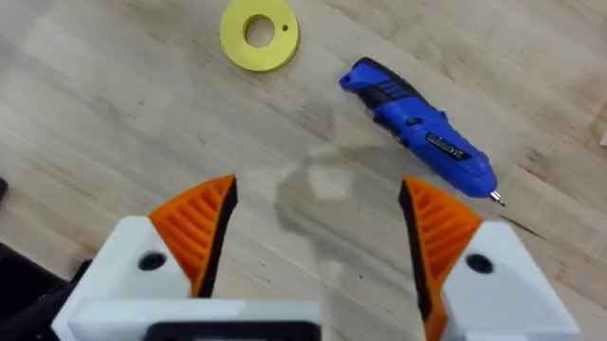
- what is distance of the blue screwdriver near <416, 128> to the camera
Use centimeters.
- About 36.9 cm
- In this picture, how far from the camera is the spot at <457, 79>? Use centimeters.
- About 40.1 cm
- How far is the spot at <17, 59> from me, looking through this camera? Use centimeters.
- About 41.9 cm
